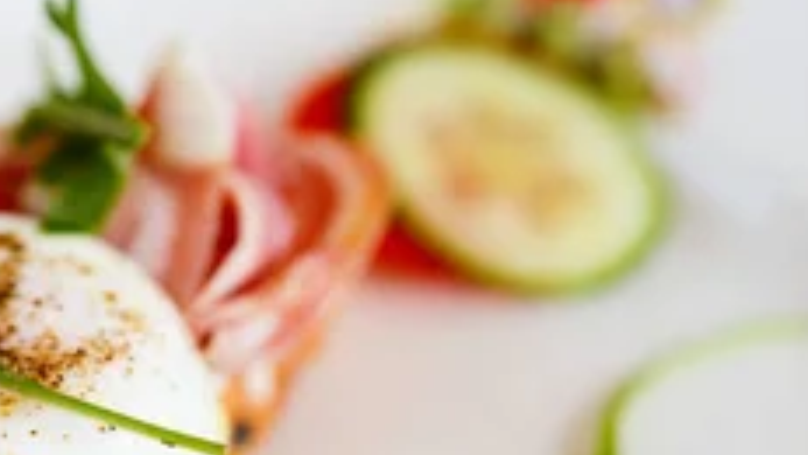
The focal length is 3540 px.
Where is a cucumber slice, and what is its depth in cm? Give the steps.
Location: (508, 166)
Endpoints: (358, 75), (648, 250)
Apparent size = √((648 - 358)² + (250 - 75)²) = 339 px
Physical size ≈ 5.0 cm
Distance from the camera = focal length × physical size / apparent size = 3540 × 5.0 / 339 = 52.2 cm
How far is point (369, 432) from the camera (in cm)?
48.4
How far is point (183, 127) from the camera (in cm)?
48.1
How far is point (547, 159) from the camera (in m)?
0.524
